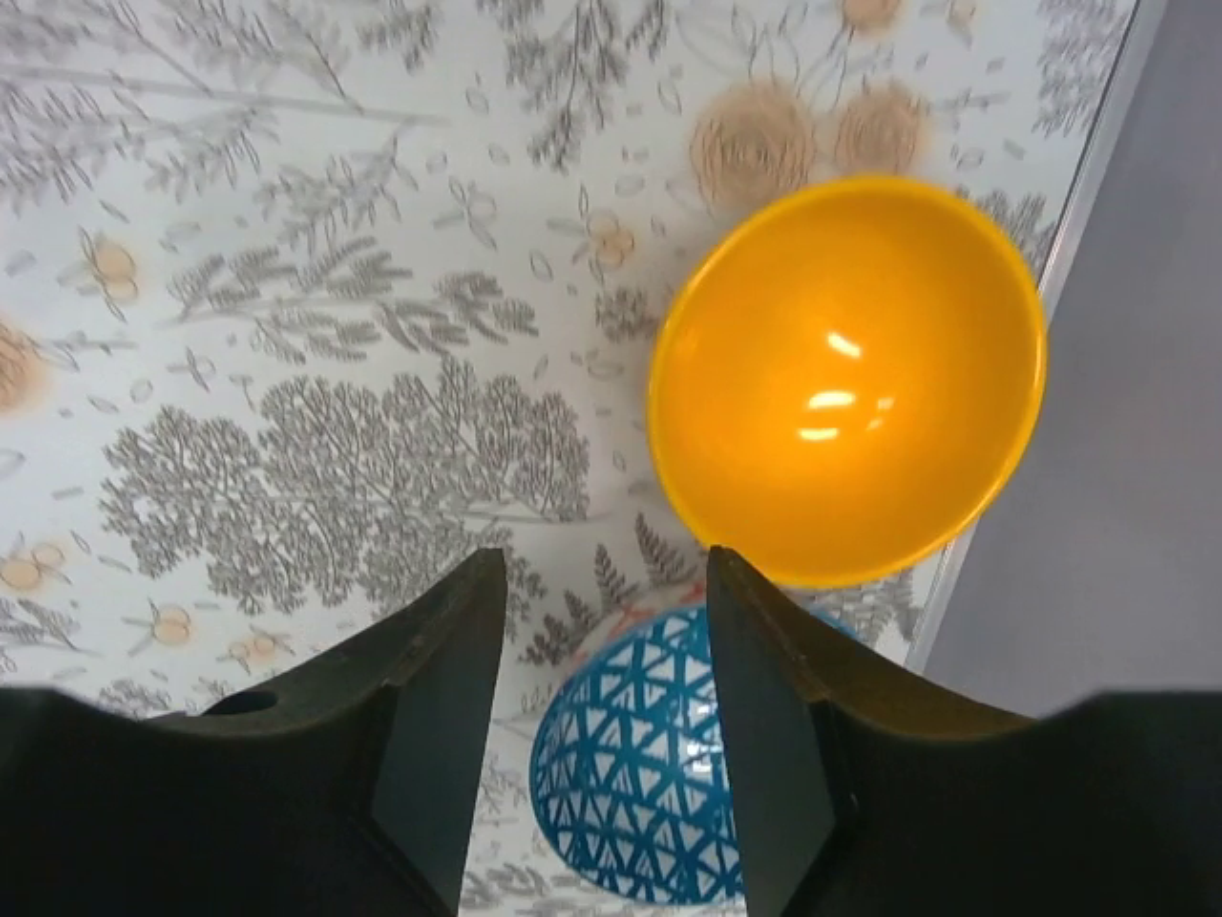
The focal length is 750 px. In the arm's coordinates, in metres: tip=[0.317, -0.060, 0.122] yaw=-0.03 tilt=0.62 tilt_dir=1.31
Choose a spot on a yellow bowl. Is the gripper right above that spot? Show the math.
Yellow bowl: pixel (846, 377)
Going straight down, the gripper lands at: (557, 438)
Offset right in the picture ≈ 0.089 m
Offset up in the picture ≈ 0.023 m
Picture right, in the arm's axes = (cos(yaw), sin(yaw)) = (cos(-0.03), sin(-0.03)) = (1.000, -0.030)
Picture up, in the arm's axes = (-sin(yaw), cos(yaw)) = (0.030, 1.000)
Move = offset right × picture right + offset up × picture up = 0.089 × (1.000, -0.030) + 0.023 × (0.030, 1.000) = (0.090, 0.020) m
Target = tip + move = (0.317, -0.060) + (0.090, 0.020) = (0.407, -0.040) m
Distance to move = √(0.090² + 0.020²) = 0.092 m
Lined up (within 0.02 m)? 0.092 ≥ 0.02, so no
